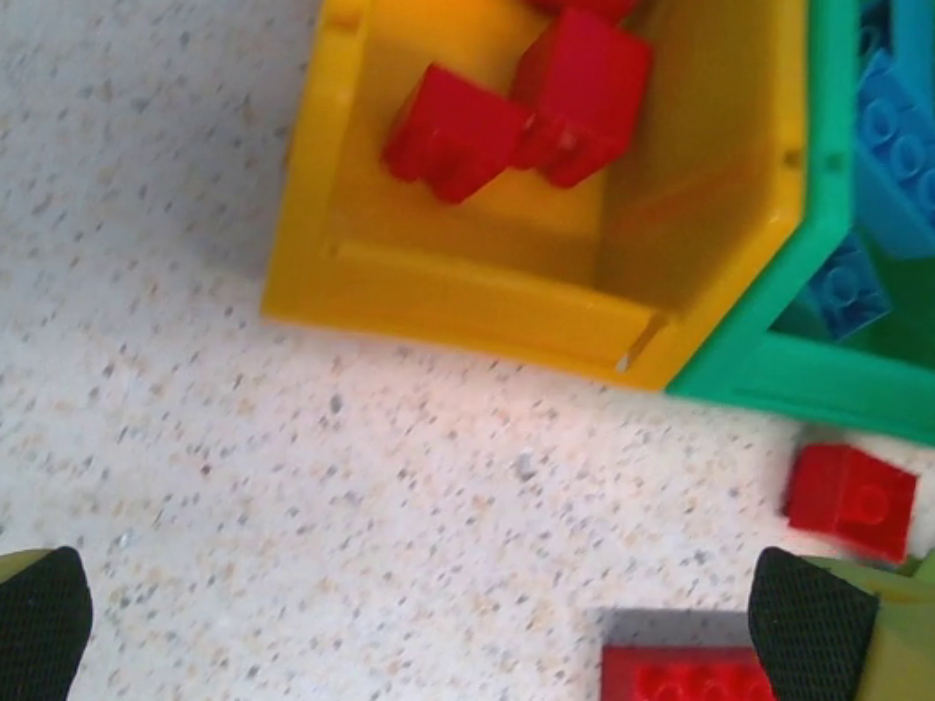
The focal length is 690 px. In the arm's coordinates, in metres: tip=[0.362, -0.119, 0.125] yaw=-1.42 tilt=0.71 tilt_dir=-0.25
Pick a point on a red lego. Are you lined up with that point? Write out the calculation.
Red lego: at (847, 495)
Where the gripper would land, going straight down: (297, 516)
Gap right in the image ≈ 0.179 m
Gap up in the image ≈ 0.005 m
Image right, in the arm's axes = (cos(yaw), sin(yaw)) = (cos(-1.42), sin(-1.42)) = (0.150, -0.989)
Image up, in the arm's axes = (-sin(yaw), cos(yaw)) = (0.989, 0.150)
Move = gap right * image right + gap up * image up = 0.179 * (0.150, -0.989) + 0.005 * (0.989, 0.150) = (0.032, -0.176) m
New position = tip + move = (0.362, -0.119) + (0.032, -0.176) = (0.394, -0.295) m
Distance to move = sqrt(0.032^2 + (-0.176)^2) = 0.179 m
Lined up (within 0.02 m)? 0.179 >= 0.02, so no
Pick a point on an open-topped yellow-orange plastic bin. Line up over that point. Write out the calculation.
Open-topped yellow-orange plastic bin: at (607, 278)
Where the gripper would land, going straight down: (297, 516)
Gap right in the image ≈ 0.098 m
Gap up in the image ≈ 0.076 m
Image right, in the arm's axes = (cos(yaw), sin(yaw)) = (cos(-1.42), sin(-1.42)) = (0.150, -0.989)
Image up, in the arm's axes = (-sin(yaw), cos(yaw)) = (0.989, 0.150)
Move = gap right * image right + gap up * image up = 0.098 * (0.150, -0.989) + 0.076 * (0.989, 0.150) = (0.090, -0.086) m
New position = tip + move = (0.362, -0.119) + (0.090, -0.086) = (0.452, -0.205) m
Distance to move = sqrt(0.090^2 + (-0.086)^2) = 0.124 m
Lined up already (within 0.02 m)? 0.124 >= 0.02, so no
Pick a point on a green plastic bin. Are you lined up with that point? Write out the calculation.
Green plastic bin: at (902, 379)
Where the gripper would land, going straight down: (297, 516)
Gap right in the image ≈ 0.178 m
Gap up in the image ≈ 0.042 m
Image right, in the arm's axes = (cos(yaw), sin(yaw)) = (cos(-1.42), sin(-1.42)) = (0.150, -0.989)
Image up, in the arm's axes = (-sin(yaw), cos(yaw)) = (0.989, 0.150)
Move = gap right * image right + gap up * image up = 0.178 * (0.150, -0.989) + 0.042 * (0.989, 0.150) = (0.068, -0.170) m
New position = tip + move = (0.362, -0.119) + (0.068, -0.170) = (0.430, -0.289) m
Distance to move = sqrt(0.068^2 + (-0.170)^2) = 0.183 m
Lined up (within 0.02 m)? 0.183 >= 0.02, so no
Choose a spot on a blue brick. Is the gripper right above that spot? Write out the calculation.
Blue brick: at (918, 184)
Where the gripper would land, going straight down: (297, 516)
Gap right in the image ≈ 0.191 m
Gap up in the image ≈ 0.106 m
Image right, in the arm's axes = (cos(yaw), sin(yaw)) = (cos(-1.42), sin(-1.42)) = (0.150, -0.989)
Image up, in the arm's axes = (-sin(yaw), cos(yaw)) = (0.989, 0.150)
Move = gap right * image right + gap up * image up = 0.191 * (0.150, -0.989) + 0.106 * (0.989, 0.150) = (0.133, -0.173) m
New position = tip + move = (0.362, -0.119) + (0.133, -0.173) = (0.495, -0.292) m
Distance to move = sqrt(0.133^2 + (-0.173)^2) = 0.218 m
Lined up (within 0.02 m)? 0.218 >= 0.02, so no
